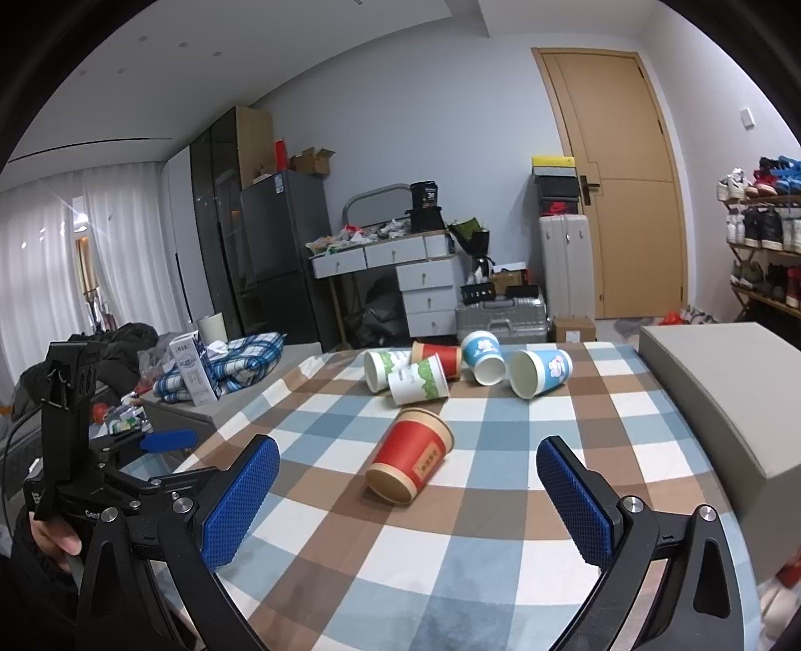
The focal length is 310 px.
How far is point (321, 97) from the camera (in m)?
1.926
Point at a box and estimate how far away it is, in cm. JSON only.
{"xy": [187, 349], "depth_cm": 43.3}
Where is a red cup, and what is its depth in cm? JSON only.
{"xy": [418, 439], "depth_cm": 29.1}
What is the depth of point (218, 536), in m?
0.059
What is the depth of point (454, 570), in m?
0.197
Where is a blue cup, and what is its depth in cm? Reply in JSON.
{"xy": [482, 355], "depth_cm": 48.3}
